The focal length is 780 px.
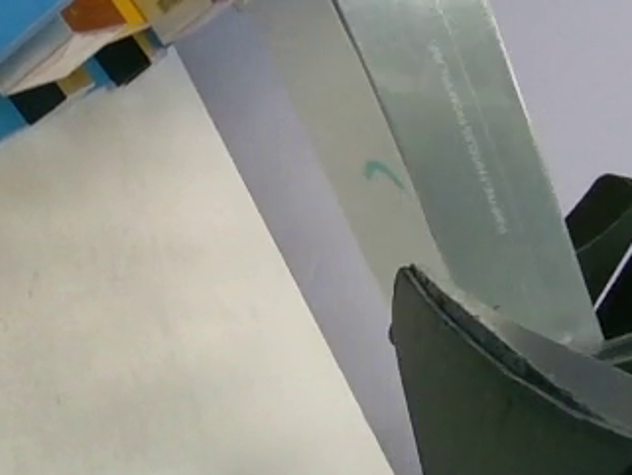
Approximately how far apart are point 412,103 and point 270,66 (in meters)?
0.721

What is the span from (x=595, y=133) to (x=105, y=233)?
474 millimetres

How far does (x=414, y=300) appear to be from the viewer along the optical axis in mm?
141

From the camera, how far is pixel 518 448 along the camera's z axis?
0.315ft

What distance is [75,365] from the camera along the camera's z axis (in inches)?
18.36

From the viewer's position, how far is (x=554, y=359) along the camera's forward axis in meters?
0.102

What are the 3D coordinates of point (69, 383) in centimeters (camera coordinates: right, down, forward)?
(-14.7, 8.7, 45.4)

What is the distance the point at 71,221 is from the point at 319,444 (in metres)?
0.298

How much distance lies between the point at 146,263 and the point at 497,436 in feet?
1.687

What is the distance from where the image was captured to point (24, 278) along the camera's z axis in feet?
1.517

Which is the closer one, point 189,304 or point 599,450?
point 599,450

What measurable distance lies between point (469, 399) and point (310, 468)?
56.5cm

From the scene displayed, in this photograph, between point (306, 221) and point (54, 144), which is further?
point (306, 221)

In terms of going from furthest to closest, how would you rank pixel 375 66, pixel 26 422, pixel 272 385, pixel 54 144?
pixel 272 385 > pixel 54 144 > pixel 26 422 > pixel 375 66

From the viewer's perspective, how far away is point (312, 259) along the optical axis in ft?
2.832

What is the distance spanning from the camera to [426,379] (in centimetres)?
13.3

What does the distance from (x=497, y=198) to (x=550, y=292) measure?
0.033 m

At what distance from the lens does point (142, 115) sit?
0.711 m

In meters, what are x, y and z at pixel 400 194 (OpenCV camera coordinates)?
(0.019, -0.010, 0.187)

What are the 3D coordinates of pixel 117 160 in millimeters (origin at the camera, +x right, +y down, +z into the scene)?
(-166, -64, 630)

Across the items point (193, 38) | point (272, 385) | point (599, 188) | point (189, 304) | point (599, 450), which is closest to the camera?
point (599, 450)

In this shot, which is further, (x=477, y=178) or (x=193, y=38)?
(x=193, y=38)

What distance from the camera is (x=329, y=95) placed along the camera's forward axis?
0.614 ft
